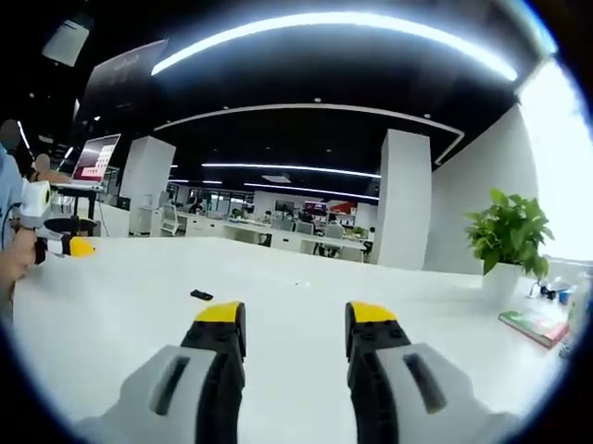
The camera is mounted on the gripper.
Which object, the point at (x=349, y=133) or the point at (x=309, y=213), has more distance to the camera?
A: the point at (x=309, y=213) B: the point at (x=349, y=133)
A
How far off is the point at (x=280, y=106) from whoever took this picture?
A: 1154 cm B: 250 cm C: 2481 cm D: 537 cm
B
Which is the more faraway one, the point at (x=241, y=173) or the point at (x=177, y=284)?
A: the point at (x=241, y=173) B: the point at (x=177, y=284)
A
The point at (x=309, y=213) from the point at (x=264, y=129), distance?
A: 393 cm B: 207 cm
B
